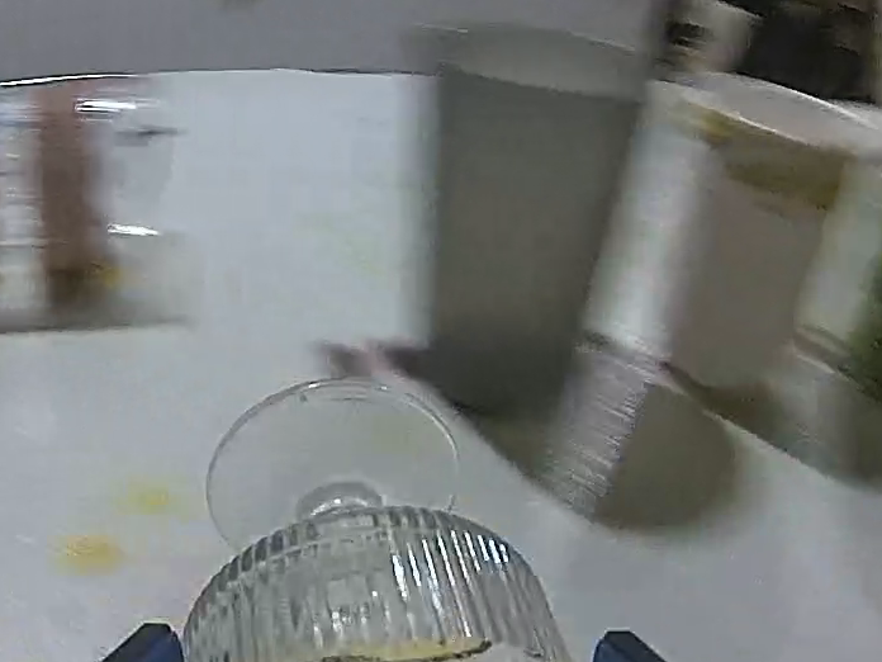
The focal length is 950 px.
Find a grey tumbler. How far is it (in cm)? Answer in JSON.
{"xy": [535, 116], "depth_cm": 24.1}
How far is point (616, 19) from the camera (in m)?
1.208
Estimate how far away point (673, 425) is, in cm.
31.0
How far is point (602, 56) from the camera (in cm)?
27.7
